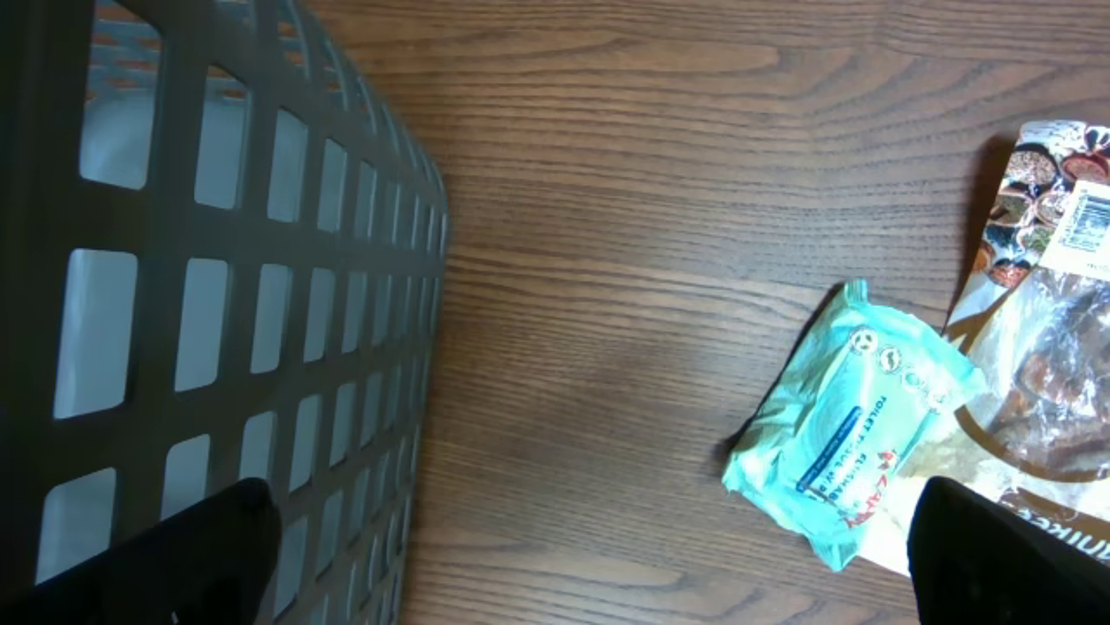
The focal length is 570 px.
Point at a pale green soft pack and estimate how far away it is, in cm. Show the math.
Pixel: (876, 375)
Edges: (774, 518), (922, 323)
Apparent size = √((922 - 774)² + (518 - 323)²) = 245 px
Real size ≈ 11.8 cm
Distance from the camera = focal length · real size / apparent size = 570 · 11.8 / 245 = 27.5 cm
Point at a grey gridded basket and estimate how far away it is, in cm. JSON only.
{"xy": [226, 219], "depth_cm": 11.3}
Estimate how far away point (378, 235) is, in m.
0.197
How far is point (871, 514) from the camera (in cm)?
25.8
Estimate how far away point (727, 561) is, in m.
0.303
